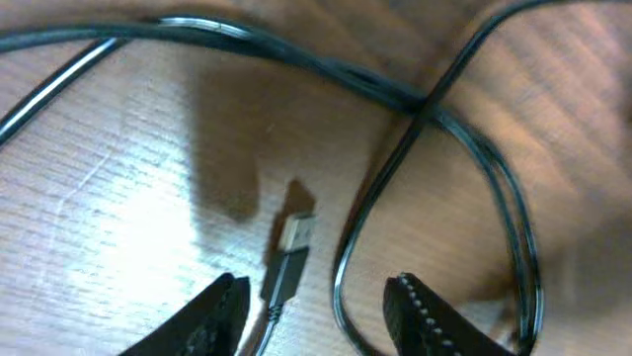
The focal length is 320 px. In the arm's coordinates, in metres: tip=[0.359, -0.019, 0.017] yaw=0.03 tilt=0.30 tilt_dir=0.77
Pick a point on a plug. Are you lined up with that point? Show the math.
Plug: pixel (297, 232)
Where the gripper would land: (300, 251)
Error right in the image: about -0.001 m
Error up in the image: about 0.008 m
Image right, in the arm's axes = (cos(yaw), sin(yaw)) = (cos(0.03), sin(0.03)) = (1.000, 0.030)
Image up, in the arm's axes = (-sin(yaw), cos(yaw)) = (-0.030, 1.000)
Move = error right * image right + error up * image up = -0.001 * (1.000, 0.030) + 0.008 * (-0.030, 1.000) = (-0.001, 0.008) m
Goal = tip + move = (0.359, -0.019) + (-0.001, 0.008) = (0.358, -0.011) m
Length of the move = sqrt((-0.001)^2 + 0.008^2) = 0.008 m
Lined up (within 0.02 m)? 0.008 < 0.02, so yes
